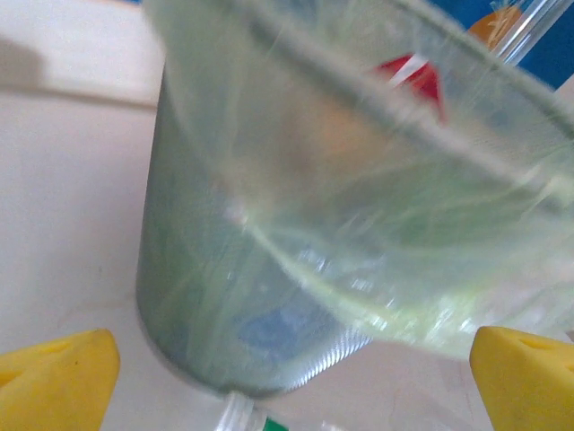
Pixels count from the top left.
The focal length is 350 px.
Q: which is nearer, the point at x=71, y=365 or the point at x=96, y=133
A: point at x=71, y=365
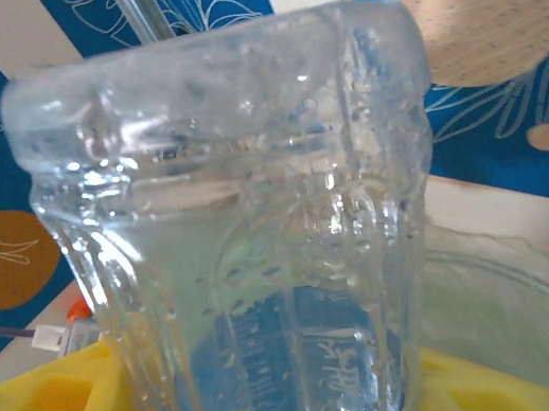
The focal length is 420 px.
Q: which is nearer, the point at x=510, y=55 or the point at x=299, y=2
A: point at x=510, y=55
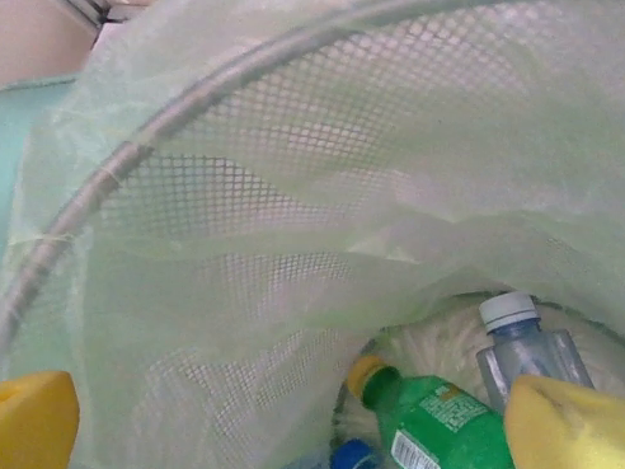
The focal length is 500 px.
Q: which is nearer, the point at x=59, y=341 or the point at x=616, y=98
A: point at x=616, y=98
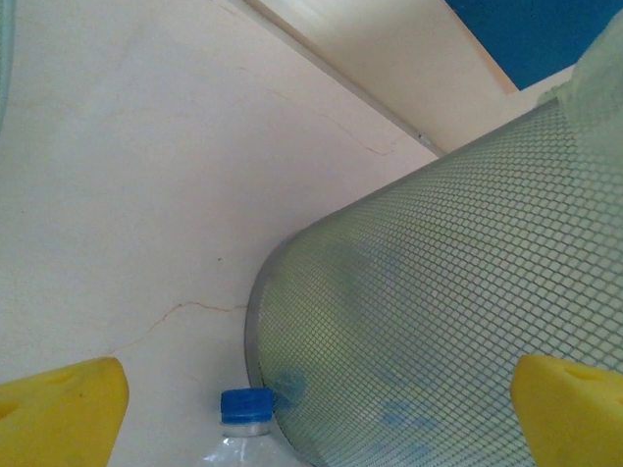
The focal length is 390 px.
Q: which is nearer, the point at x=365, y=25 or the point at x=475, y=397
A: point at x=475, y=397
